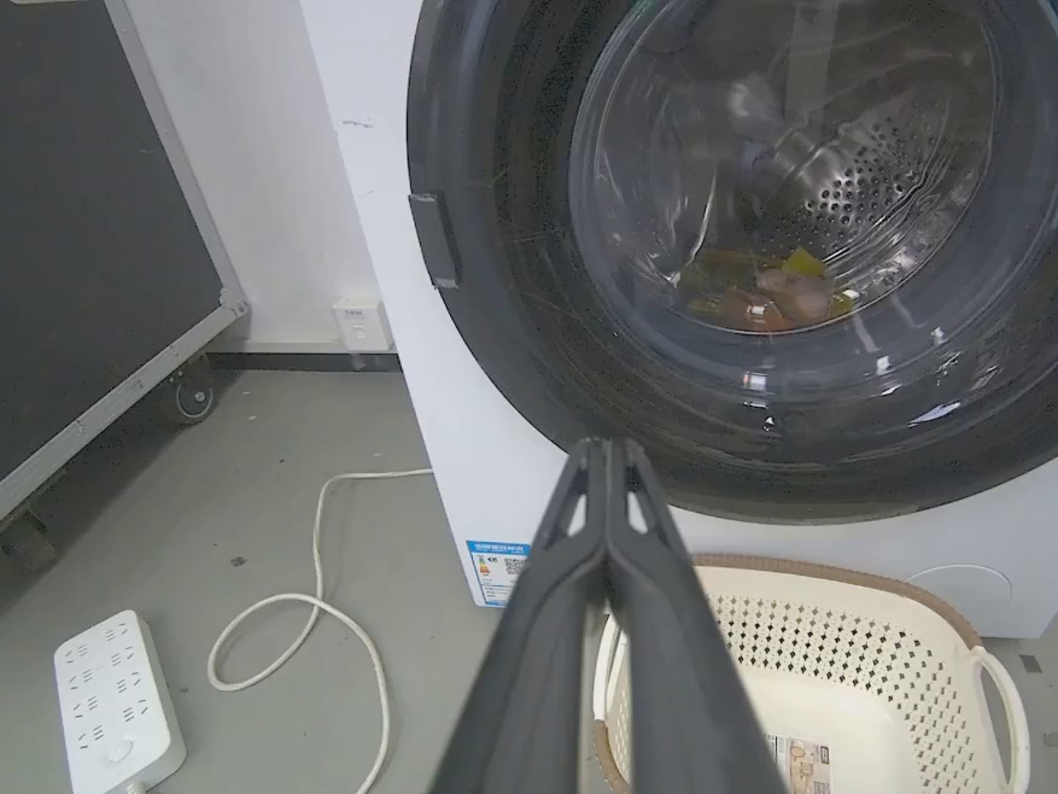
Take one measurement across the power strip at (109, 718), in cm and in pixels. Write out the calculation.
True size ≈ 11.4 cm
Edges: (63, 733), (169, 700)
Size in the image = √((169 - 63)² + (733 - 700)²) = 111 px
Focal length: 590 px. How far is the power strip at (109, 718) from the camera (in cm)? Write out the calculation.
Depth = focal length × true size / size in the image = 590 × 11.4 / 111 = 60.6 cm
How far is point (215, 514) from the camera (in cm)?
90.2
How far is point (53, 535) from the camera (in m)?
0.892
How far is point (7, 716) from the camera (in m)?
0.647
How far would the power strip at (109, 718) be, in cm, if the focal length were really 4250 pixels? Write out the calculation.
Depth = focal length × true size / size in the image = 4250 × 11.4 / 111 = 436.5 cm
